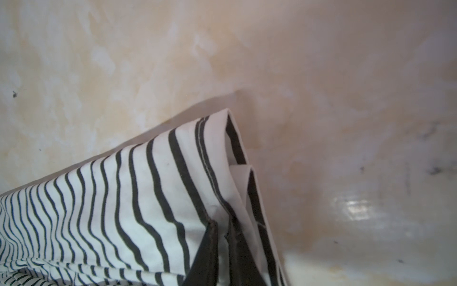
The left/right displacement of the striped cloth at pixel <110, 224> relative to the tool tip is 9 cm to the left.
In this image, the depth of the striped cloth at pixel <110, 224> is roughly 13 cm.
